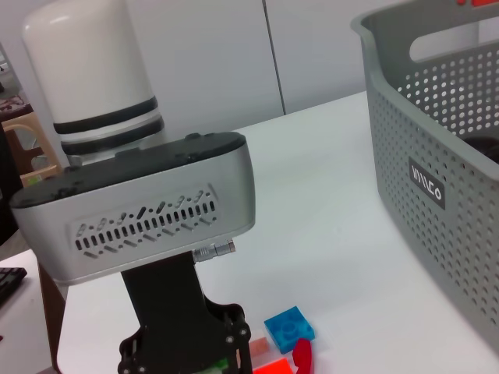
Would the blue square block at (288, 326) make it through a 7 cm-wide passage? Yes.
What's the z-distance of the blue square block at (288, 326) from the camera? The blue square block at (288, 326) lies at roughly 39.3 cm from the camera.
